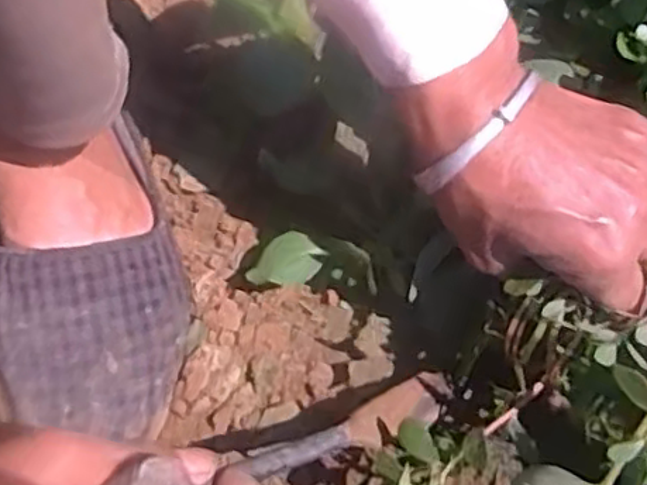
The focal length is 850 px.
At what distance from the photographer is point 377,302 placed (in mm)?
436

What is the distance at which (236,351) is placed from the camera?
426mm

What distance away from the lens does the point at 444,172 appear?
32.1 centimetres

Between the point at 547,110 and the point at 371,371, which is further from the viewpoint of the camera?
the point at 371,371

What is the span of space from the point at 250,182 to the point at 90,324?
0.128 m

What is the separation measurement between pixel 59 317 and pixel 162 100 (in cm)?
16.0

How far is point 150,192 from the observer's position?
45.1cm

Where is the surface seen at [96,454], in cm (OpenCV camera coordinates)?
(-7.3, 6.9, 27.6)

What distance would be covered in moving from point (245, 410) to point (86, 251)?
0.355 feet

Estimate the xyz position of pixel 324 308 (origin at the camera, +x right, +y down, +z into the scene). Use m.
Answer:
(0.001, 0.035, 0.447)

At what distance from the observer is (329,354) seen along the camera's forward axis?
0.438 m

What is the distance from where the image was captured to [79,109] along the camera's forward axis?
0.338 meters

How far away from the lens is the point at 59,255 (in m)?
0.400

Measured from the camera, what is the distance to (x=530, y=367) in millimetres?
354

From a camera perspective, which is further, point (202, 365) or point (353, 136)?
point (353, 136)

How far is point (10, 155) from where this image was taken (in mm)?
395

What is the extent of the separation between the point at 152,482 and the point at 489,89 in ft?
0.603

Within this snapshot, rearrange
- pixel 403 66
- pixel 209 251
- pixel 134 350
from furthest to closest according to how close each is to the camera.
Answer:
1. pixel 209 251
2. pixel 134 350
3. pixel 403 66

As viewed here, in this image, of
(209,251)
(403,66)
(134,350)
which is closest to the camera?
(403,66)

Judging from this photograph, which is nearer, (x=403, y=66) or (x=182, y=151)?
(x=403, y=66)

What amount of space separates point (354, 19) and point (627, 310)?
0.507 feet

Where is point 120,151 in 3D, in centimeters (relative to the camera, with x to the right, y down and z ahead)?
(-10.5, -4.7, 44.2)

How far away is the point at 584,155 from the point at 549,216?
0.092 feet
